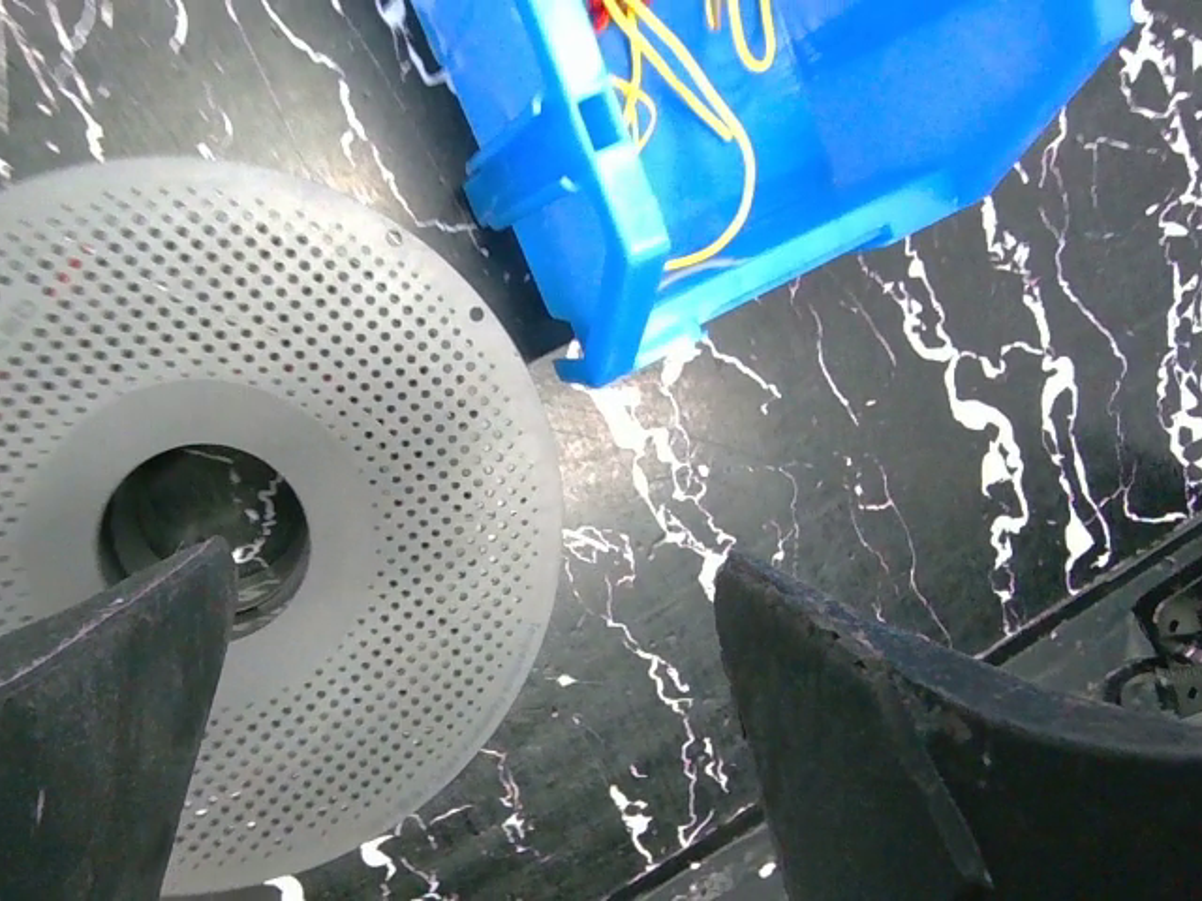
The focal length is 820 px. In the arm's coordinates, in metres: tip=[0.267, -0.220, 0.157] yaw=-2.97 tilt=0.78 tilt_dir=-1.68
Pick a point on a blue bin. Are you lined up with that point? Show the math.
Blue bin: at (913, 89)
Where the gripper would land if lowered vertically: (398, 485)
Gap right in the image ≈ 0.171 m
Gap up in the image ≈ 0.122 m
Image right, in the arm's axes = (cos(yaw), sin(yaw)) = (cos(-2.97), sin(-2.97)) = (-0.985, -0.171)
Image up, in the arm's axes = (-sin(yaw), cos(yaw)) = (0.171, -0.985)
Move = gap right · image right + gap up · image up = 0.171 · (-0.985, -0.171) + 0.122 · (0.171, -0.985) = (-0.148, -0.149) m
Goal = tip + move = (0.267, -0.220) + (-0.148, -0.149) = (0.119, -0.369) m
Length of the move = √((-0.148)² + (-0.149)²) = 0.210 m
Lined up (within 0.02 m)? 0.210 ≥ 0.02, so no
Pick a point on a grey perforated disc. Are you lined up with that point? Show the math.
Grey perforated disc: at (154, 305)
Where the gripper would land if lowered vertically: (398, 485)
Gap right in the image ≈ -0.061 m
Gap up in the image ≈ 0.048 m
Image right, in the arm's axes = (cos(yaw), sin(yaw)) = (cos(-2.97), sin(-2.97)) = (-0.985, -0.171)
Image up, in the arm's axes = (-sin(yaw), cos(yaw)) = (0.171, -0.985)
Move = gap right · image right + gap up · image up = -0.061 · (-0.985, -0.171) + 0.048 · (0.171, -0.985) = (0.068, -0.037) m
Goal = tip + move = (0.267, -0.220) + (0.068, -0.037) = (0.335, -0.257) m
Length of the move = √(0.068² + (-0.037)²) = 0.077 m
Lined up (within 0.02 m)? 0.077 ≥ 0.02, so no
